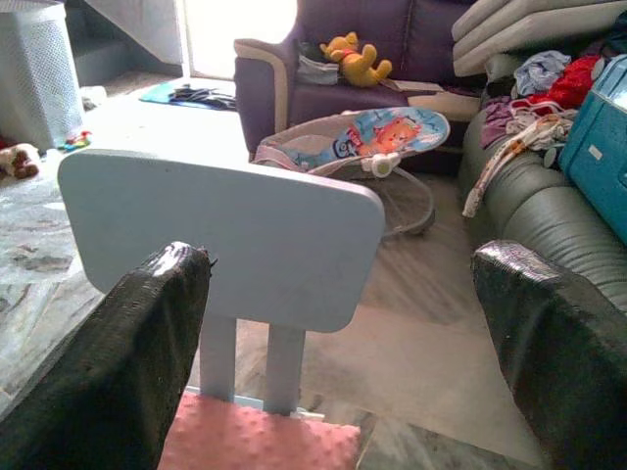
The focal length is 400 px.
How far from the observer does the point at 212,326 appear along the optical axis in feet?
1.673

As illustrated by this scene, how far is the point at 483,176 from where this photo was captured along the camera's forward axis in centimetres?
110.4

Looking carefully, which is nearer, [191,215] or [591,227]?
[191,215]

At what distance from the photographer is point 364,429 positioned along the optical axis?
33.78 inches

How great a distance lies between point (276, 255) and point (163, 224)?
0.134m

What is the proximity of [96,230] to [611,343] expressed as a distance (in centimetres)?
50.3

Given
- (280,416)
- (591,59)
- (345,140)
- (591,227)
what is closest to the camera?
(280,416)

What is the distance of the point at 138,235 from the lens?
0.457 meters

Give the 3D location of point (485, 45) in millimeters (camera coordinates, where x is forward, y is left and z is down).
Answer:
(1442, -621, -685)

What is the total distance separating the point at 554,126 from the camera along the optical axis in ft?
3.294

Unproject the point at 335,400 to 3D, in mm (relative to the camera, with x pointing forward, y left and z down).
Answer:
(902, -45, 384)

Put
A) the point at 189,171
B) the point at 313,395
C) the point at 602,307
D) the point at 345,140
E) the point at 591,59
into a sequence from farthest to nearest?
the point at 345,140 → the point at 591,59 → the point at 313,395 → the point at 189,171 → the point at 602,307

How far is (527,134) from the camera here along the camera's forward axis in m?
1.050

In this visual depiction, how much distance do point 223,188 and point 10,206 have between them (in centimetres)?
134.4

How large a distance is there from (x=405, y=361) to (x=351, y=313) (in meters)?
0.600

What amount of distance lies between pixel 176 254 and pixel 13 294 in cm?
126.8

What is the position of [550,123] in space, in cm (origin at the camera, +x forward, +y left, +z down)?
(102.7, -61.0, -28.3)

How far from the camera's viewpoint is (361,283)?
0.446 metres

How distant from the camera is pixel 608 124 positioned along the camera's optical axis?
79.3cm

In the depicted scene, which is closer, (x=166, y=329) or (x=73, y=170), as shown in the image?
(x=166, y=329)

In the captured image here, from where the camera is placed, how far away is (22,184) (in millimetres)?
1471

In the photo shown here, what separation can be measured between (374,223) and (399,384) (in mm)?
660

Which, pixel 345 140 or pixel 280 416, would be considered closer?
pixel 280 416
